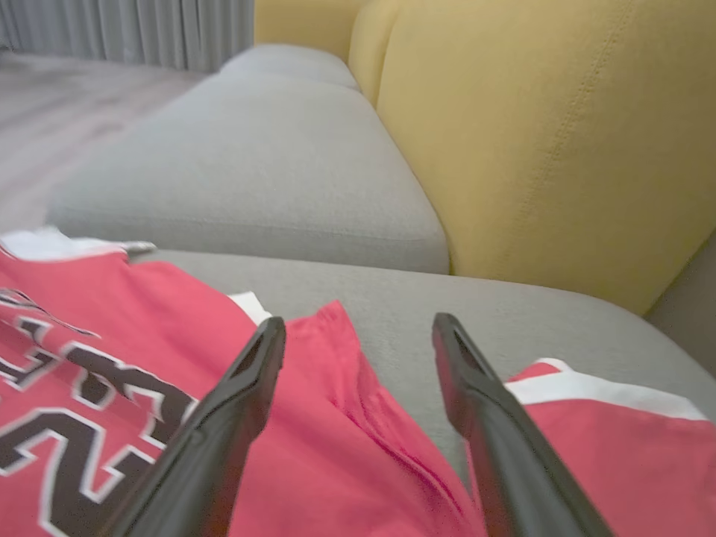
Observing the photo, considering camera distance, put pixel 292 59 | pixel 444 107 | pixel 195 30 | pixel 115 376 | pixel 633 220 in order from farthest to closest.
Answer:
pixel 195 30 → pixel 292 59 → pixel 444 107 → pixel 633 220 → pixel 115 376

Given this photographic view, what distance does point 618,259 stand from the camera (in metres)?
0.482

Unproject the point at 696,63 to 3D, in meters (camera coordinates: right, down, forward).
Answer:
(0.332, -0.202, 0.362)

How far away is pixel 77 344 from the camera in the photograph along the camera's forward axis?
0.587 feet

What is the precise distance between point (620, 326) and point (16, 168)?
168.7cm

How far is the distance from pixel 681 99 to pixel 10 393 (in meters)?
0.592

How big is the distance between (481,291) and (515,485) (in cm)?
33.1

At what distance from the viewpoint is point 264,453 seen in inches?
6.31

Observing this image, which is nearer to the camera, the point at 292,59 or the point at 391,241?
the point at 391,241

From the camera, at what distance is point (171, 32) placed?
2.943 metres

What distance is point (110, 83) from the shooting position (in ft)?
7.687

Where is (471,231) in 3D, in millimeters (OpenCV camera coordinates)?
(163, -52, 535)

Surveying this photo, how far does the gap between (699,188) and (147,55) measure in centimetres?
367.4

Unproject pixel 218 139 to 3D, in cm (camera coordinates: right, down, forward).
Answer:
(-23.0, -21.2, 61.7)

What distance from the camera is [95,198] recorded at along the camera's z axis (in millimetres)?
451

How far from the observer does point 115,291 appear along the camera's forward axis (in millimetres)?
256

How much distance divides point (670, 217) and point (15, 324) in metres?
0.634

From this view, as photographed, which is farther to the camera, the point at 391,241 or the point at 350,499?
the point at 391,241

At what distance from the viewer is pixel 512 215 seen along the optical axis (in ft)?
1.550

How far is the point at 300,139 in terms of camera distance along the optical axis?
0.692 metres

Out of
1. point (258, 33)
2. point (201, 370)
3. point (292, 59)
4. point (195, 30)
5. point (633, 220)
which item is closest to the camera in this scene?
point (201, 370)

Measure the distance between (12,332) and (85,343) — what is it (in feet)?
0.224

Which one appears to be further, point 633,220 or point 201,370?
point 633,220
